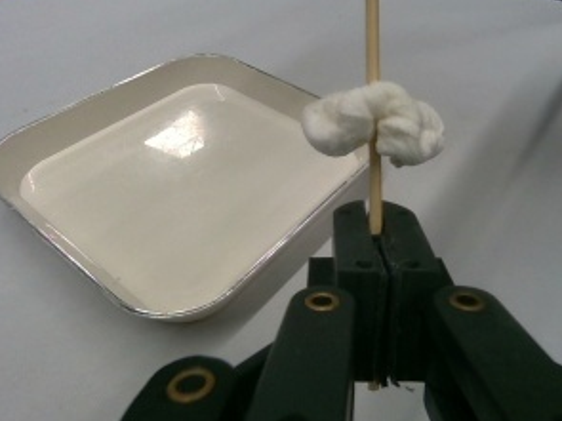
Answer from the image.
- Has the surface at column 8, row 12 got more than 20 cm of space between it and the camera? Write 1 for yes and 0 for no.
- 1
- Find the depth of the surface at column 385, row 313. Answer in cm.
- 8.0 cm
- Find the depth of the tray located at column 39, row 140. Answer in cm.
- 22.8 cm
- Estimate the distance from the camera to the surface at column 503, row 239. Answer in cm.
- 18.9 cm
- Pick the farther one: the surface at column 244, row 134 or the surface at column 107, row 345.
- The surface at column 244, row 134
